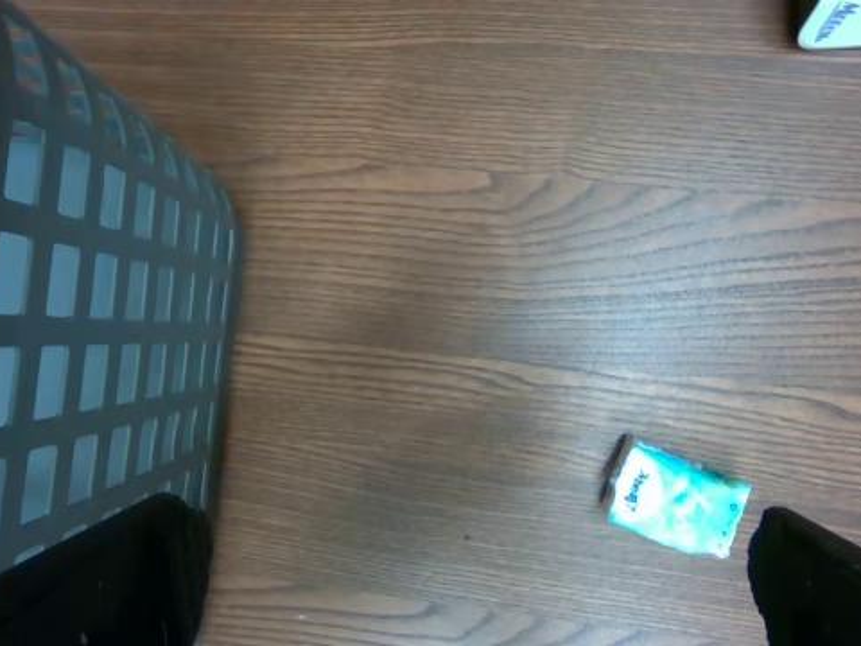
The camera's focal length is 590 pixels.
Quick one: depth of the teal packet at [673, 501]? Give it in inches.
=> 13.5 inches
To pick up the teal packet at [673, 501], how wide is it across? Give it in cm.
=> 4.9 centimetres
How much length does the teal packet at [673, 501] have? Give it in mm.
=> 77 millimetres
